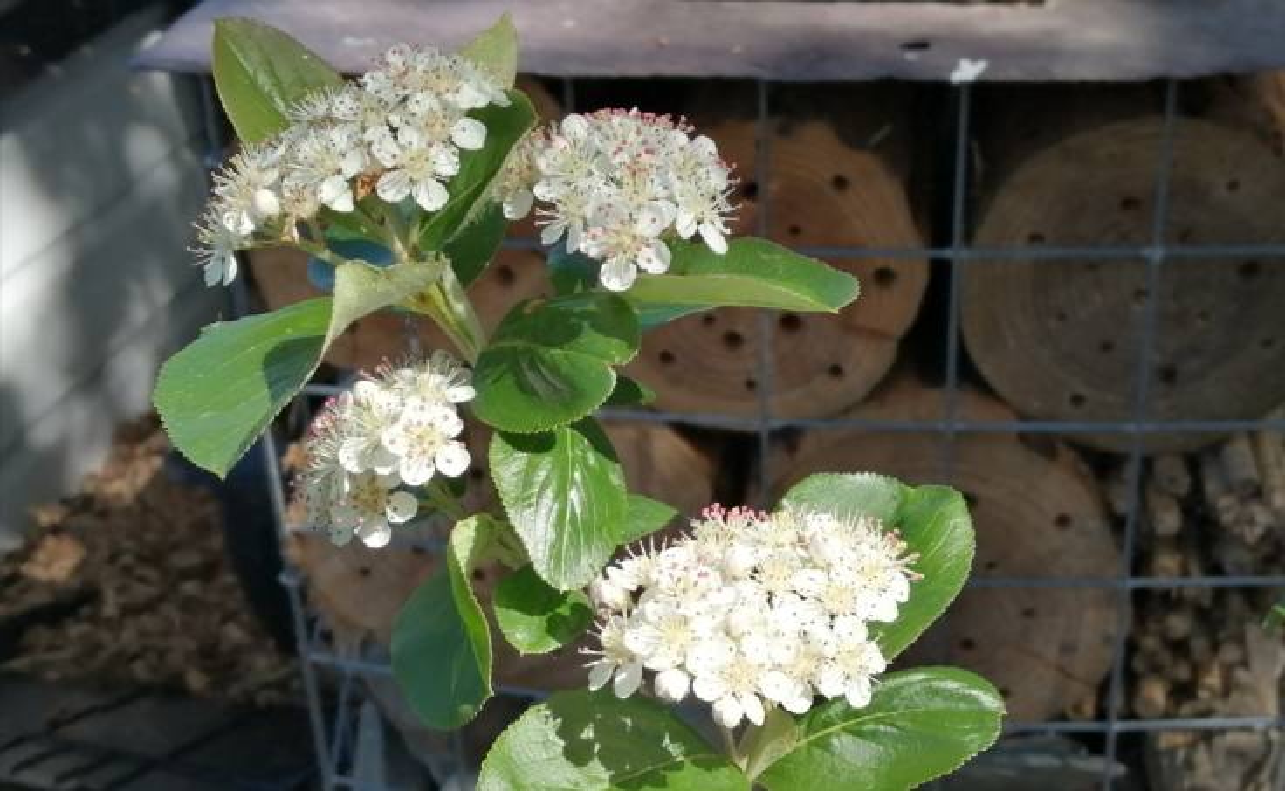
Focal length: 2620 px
Measured from the camera, the white flower cluster at (753, 612) is 46.3 cm away.
The real-world distance between the white flower cluster at (753, 612) and the green leaf at (267, 362) is approximately 9.9 cm.
The camera is separated from the green leaf at (267, 362) by 47.5 cm.
Looking through the camera, the surface at (629, 147) is about 48.7 cm away.
From the look of it, the surface at (842, 641) is 47.1 cm from the camera.
The picture puts the surface at (870, 594) at a depth of 47.7 cm.
From the look of it, the surface at (617, 210) is 47.4 cm from the camera.
The estimated distance from the surface at (617, 210) to the surface at (629, 147) is 1.8 cm.
